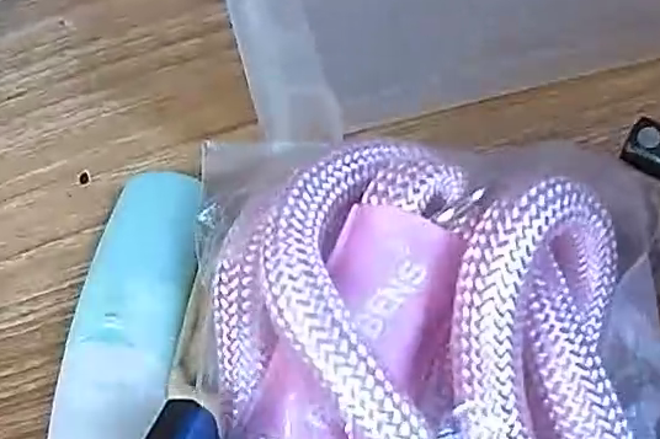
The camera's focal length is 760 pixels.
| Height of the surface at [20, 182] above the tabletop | 0.000 m. |
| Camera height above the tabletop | 0.140 m. |
